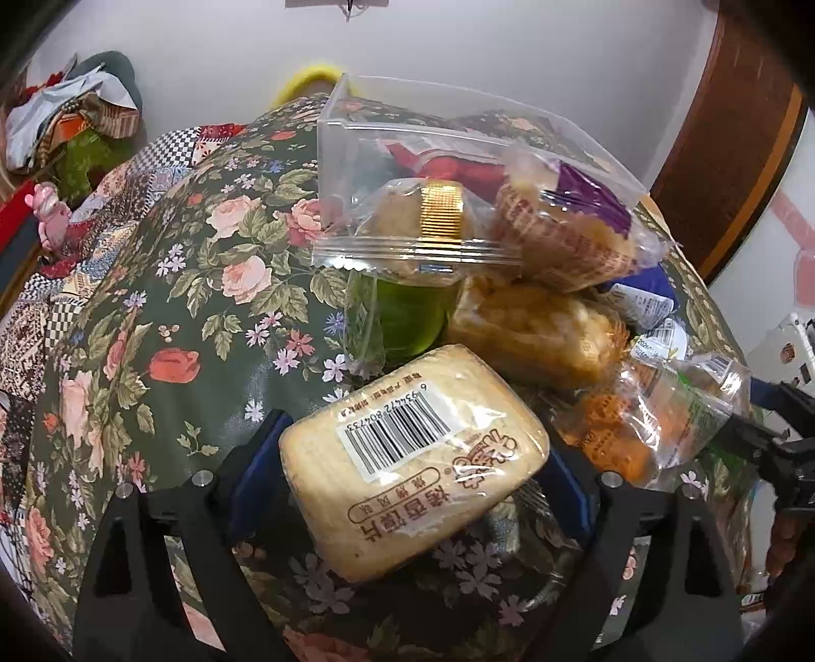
Question: Depth of the floral bedspread at pixel (213, 323) from the viewer?
a. 31.6 cm b. 14.5 cm c. 6.6 cm
Answer: b. 14.5 cm

Question: What is the longest measurement of the barcode at pixel (417, 419)?
a. 3.2 cm b. 6.5 cm
Answer: a. 3.2 cm

Question: Camera distance of the barcode at pixel (417, 419)?
a. 8.9 cm b. 5.0 cm
Answer: a. 8.9 cm

